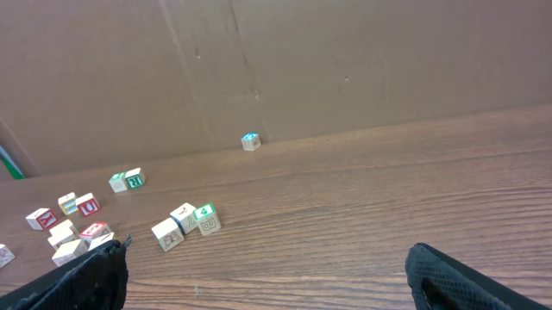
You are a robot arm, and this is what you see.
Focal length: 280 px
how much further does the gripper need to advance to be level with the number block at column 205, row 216 25.0cm
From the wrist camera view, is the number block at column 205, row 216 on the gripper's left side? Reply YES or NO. YES
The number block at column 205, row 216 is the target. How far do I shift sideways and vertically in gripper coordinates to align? left by 9.8cm, down by 17.4cm
